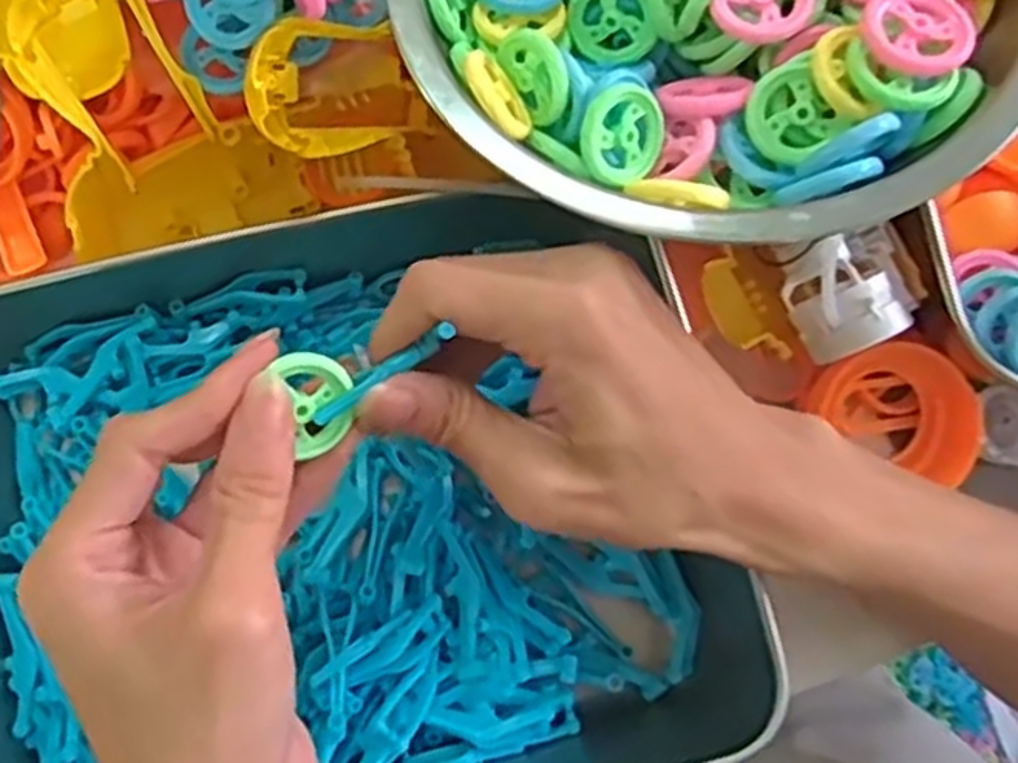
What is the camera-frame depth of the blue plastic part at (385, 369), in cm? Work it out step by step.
Edges: (314, 426), (451, 324)
Physical size parallel to the image plane ≈ 4.7 cm
Apparent size = √((451 − 314)² + (426 − 324)²) = 171 px
Focal length ≈ 1010 px
Depth = focal length × physical size ÷ apparent size = 1010 × 4.7 ÷ 171 = 27.8 cm
